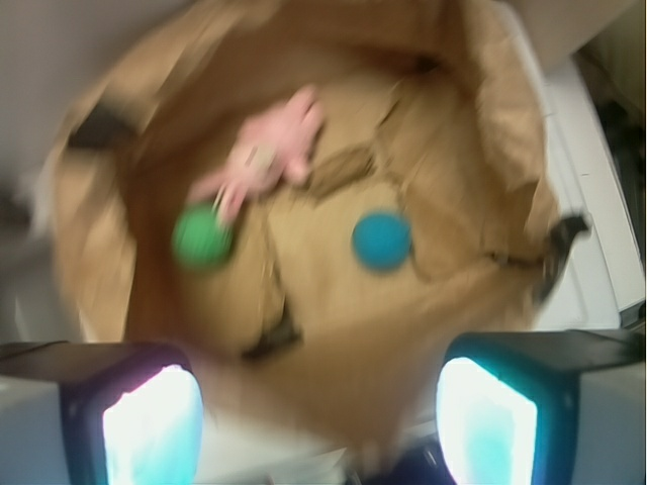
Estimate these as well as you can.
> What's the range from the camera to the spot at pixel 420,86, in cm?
About 24.2 cm.
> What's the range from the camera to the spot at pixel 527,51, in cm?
About 24.3 cm.
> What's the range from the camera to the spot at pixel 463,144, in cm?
About 24.3 cm.
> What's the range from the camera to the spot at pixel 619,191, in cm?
About 24.4 cm.
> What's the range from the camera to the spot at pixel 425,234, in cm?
About 23.9 cm.
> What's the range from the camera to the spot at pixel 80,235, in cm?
About 15.1 cm.
